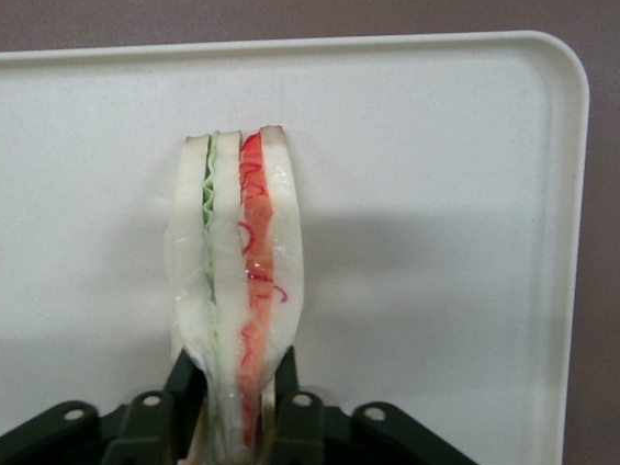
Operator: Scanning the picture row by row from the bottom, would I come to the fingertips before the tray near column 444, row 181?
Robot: Yes.
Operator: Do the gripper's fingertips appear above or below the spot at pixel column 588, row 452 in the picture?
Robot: Above.
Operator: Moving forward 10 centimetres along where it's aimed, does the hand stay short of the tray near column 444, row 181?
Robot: No.
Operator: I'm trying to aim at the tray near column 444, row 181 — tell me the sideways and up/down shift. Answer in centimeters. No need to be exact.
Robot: right 10, up 7
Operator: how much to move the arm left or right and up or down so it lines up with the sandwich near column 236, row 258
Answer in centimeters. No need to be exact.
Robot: left 0, up 4
